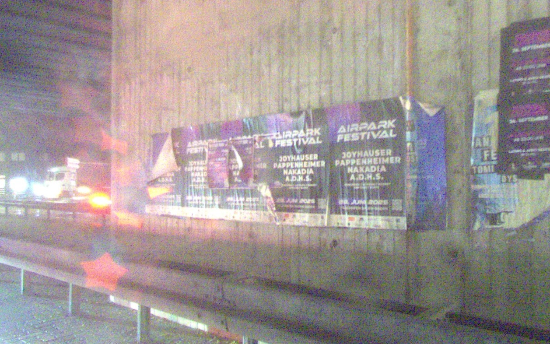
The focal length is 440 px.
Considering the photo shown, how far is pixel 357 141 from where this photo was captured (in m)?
2.99

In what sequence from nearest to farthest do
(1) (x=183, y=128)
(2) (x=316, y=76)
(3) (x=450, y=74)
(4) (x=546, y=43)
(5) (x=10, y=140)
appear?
(4) (x=546, y=43)
(3) (x=450, y=74)
(2) (x=316, y=76)
(1) (x=183, y=128)
(5) (x=10, y=140)

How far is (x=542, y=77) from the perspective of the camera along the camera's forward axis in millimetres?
2244

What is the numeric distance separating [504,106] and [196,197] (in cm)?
269

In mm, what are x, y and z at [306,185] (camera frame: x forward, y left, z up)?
(3242, -241, -97)

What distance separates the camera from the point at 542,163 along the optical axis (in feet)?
7.34

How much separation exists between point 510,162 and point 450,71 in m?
0.65

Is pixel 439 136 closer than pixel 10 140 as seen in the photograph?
Yes

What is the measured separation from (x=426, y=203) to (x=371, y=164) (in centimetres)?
44

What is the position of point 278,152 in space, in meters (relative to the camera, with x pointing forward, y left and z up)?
(3.43, -0.03, 0.14)

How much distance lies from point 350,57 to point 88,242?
978 centimetres

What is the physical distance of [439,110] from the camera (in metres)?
2.68

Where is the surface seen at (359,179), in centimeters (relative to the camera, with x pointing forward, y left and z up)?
(295, -57, -5)

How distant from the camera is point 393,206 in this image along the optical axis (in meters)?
2.77

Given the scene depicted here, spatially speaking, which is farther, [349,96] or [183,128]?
[183,128]

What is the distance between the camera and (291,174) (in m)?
3.34

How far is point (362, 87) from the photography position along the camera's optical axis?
2.99m

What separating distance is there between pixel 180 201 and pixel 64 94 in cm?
1532

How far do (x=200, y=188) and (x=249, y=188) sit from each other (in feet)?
1.94

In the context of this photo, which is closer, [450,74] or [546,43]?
[546,43]

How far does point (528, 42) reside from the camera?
230cm

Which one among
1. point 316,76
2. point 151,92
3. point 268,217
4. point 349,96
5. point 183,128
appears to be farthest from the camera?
point 151,92

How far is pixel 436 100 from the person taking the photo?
2.69 m
